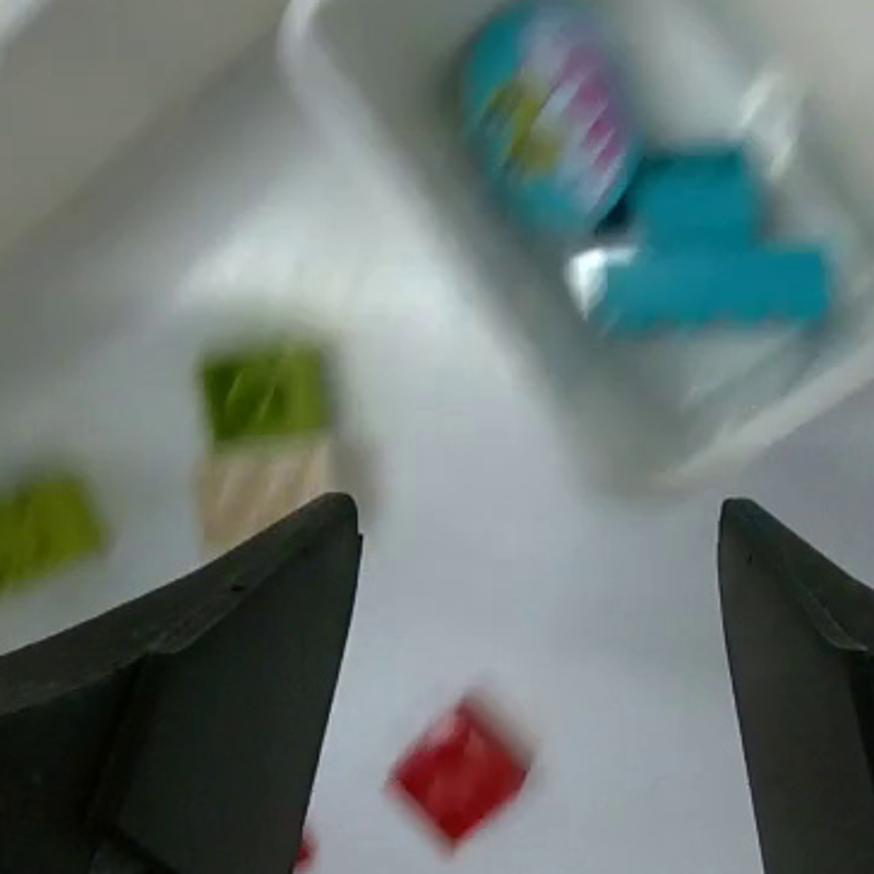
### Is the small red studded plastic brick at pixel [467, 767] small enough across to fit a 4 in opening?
Yes

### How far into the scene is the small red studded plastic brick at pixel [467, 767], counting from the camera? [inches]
About 11.5 in

